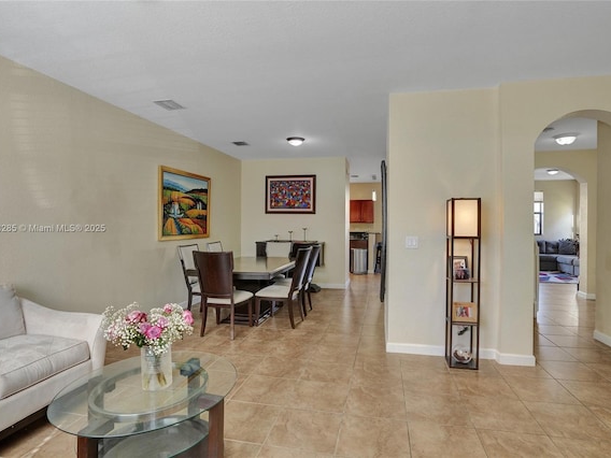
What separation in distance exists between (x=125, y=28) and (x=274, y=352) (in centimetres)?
299

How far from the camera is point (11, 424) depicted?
1.95 metres

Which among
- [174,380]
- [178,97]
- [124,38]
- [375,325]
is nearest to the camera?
[174,380]

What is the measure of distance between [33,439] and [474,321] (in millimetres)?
3363

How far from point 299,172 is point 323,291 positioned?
2443 millimetres

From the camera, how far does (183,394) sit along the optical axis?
69.0 inches

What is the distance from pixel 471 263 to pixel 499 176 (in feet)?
2.87

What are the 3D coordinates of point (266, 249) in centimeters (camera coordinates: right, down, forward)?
(-71, 38, 608)

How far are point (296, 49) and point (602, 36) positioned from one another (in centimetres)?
219

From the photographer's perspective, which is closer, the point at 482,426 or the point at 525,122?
the point at 482,426

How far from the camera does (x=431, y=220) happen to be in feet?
10.9

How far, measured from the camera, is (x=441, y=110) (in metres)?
3.29

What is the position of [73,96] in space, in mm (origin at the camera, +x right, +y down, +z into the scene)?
(-2274, -1305, 3322)

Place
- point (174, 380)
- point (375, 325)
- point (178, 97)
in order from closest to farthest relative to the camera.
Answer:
point (174, 380) < point (178, 97) < point (375, 325)

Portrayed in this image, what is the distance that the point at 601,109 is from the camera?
2.93 m

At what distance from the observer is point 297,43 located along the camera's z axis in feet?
8.06

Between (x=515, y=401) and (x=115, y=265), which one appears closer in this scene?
(x=515, y=401)

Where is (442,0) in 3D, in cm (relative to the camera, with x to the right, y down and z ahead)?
(82, -136, 197)

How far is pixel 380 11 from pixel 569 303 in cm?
580

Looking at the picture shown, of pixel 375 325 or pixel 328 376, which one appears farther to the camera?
pixel 375 325

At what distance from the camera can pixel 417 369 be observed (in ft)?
9.83

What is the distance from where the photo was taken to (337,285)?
22.0 feet

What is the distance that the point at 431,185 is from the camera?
3.32 m
